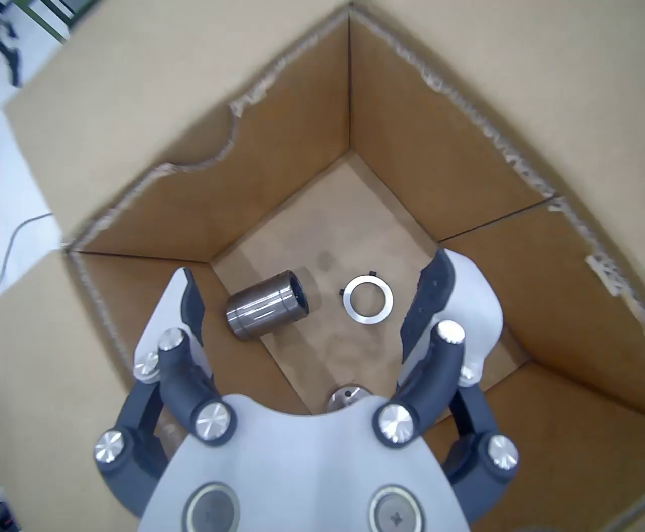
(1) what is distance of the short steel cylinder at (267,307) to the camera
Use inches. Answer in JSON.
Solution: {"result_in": 8.8}
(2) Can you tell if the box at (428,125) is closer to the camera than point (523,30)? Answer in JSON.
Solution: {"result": false}
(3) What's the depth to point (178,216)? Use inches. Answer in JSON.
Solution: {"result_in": 7.1}
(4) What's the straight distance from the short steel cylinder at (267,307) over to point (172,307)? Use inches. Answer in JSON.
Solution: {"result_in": 5.2}
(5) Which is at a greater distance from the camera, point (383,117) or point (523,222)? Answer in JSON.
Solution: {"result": "point (383,117)"}
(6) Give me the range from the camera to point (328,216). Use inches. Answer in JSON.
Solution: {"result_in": 10.7}
